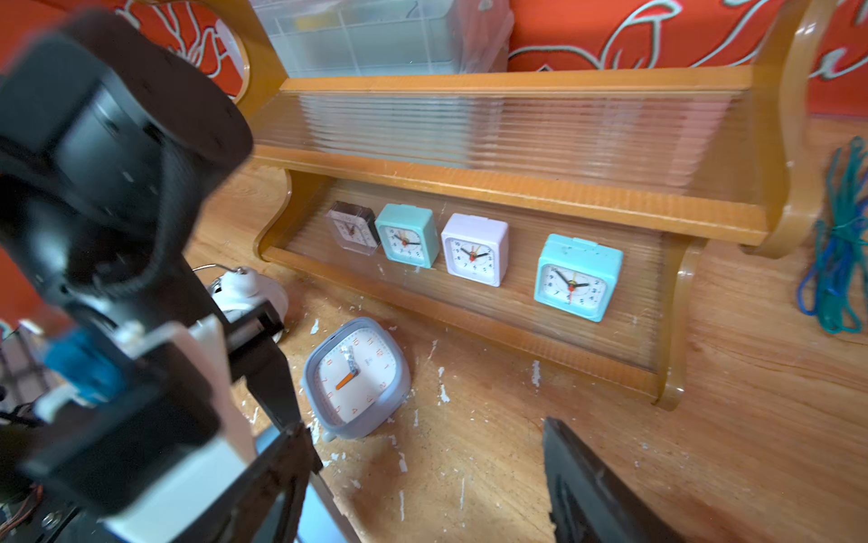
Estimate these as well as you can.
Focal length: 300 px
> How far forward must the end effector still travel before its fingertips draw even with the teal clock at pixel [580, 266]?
Around 16.0 cm to go.
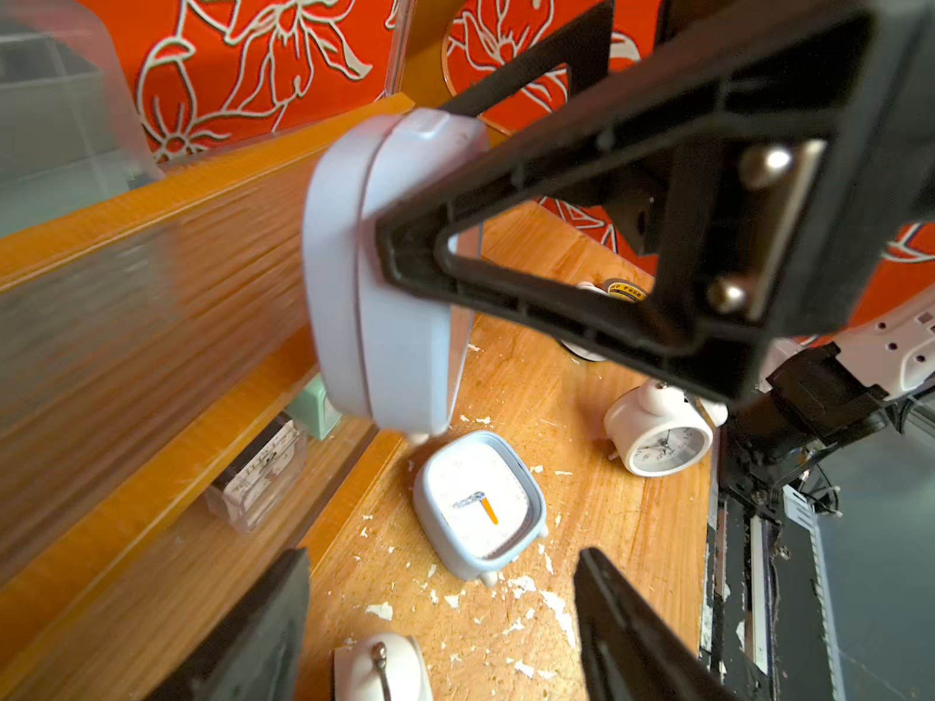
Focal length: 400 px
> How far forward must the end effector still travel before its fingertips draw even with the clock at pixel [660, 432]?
Around 22.4 cm to go.
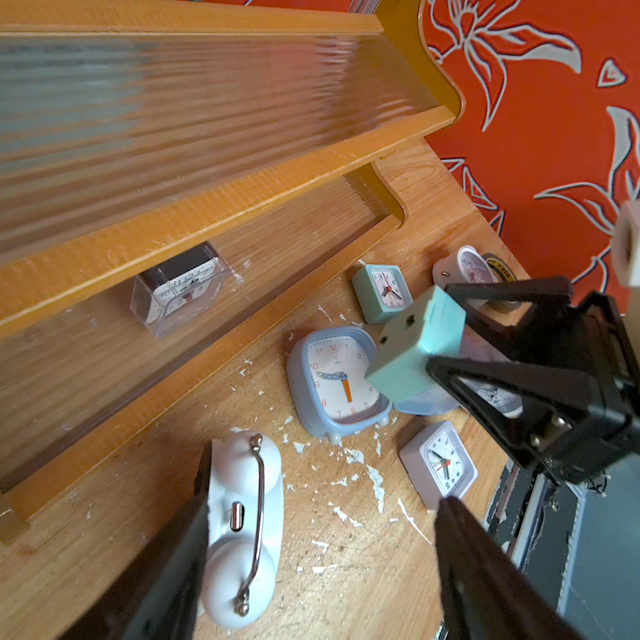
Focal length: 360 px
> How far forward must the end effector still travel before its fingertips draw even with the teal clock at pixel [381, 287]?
Around 32.4 cm to go.
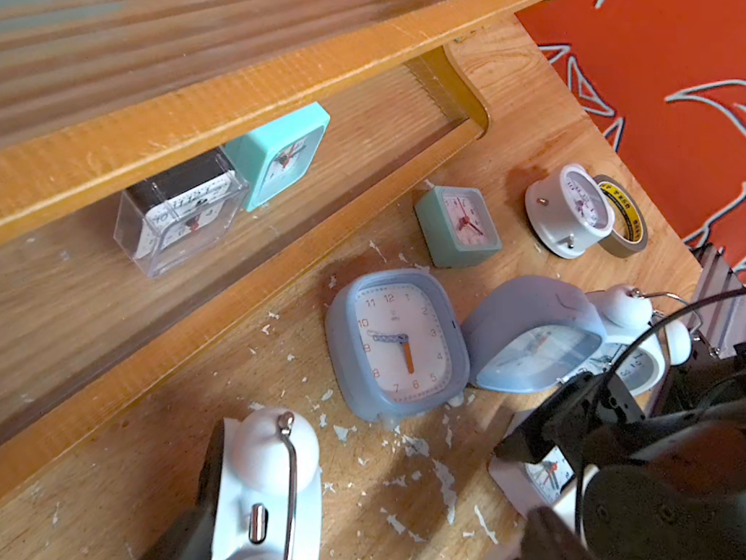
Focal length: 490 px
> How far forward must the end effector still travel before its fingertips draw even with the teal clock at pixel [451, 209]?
Around 32.7 cm to go.
